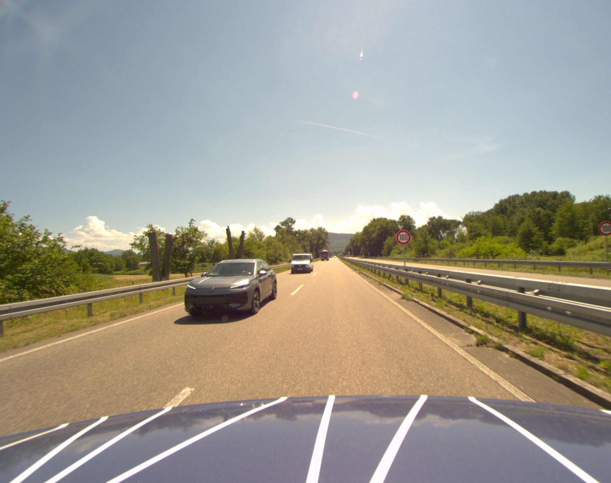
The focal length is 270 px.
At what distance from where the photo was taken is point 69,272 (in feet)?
45.9

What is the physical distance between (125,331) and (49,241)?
28.0 feet

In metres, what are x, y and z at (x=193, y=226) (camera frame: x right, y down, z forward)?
(-16.19, -2.05, 42.26)

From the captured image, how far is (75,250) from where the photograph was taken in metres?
14.6

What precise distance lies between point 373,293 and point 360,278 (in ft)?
27.3

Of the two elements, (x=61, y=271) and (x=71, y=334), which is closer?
(x=71, y=334)

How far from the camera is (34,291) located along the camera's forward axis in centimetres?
1271

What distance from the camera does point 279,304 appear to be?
31.9 feet

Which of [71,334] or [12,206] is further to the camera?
[12,206]

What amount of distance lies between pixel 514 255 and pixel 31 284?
111 feet

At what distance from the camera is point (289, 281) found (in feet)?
61.8

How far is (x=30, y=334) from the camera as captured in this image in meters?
6.83

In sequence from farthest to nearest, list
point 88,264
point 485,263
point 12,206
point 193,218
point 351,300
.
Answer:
point 193,218, point 485,263, point 88,264, point 12,206, point 351,300

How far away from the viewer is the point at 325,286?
15295mm

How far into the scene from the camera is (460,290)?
6.28 meters

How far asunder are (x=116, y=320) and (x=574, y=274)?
20.8 metres

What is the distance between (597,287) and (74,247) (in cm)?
2325

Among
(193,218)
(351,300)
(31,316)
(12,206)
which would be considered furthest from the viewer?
(193,218)

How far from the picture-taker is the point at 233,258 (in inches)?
1535

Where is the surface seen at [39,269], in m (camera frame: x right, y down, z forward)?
(-10.64, 1.17, 12.14)

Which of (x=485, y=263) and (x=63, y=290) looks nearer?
(x=63, y=290)

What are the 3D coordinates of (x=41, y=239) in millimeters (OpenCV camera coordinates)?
(-10235, -13, 11826)

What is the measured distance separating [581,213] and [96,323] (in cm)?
10718
